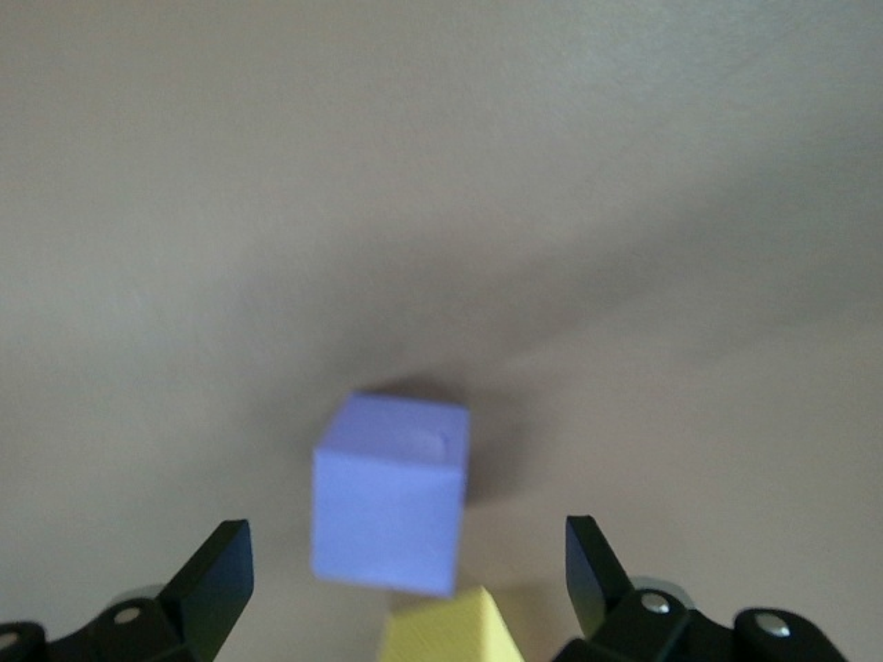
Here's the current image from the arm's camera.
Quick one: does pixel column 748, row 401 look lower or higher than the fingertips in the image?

higher

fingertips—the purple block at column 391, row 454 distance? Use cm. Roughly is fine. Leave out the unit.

5

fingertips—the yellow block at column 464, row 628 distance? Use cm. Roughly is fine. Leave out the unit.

14

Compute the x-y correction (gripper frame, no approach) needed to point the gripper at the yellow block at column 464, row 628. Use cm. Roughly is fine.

2 to the right and 10 down

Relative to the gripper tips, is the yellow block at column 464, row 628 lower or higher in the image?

lower

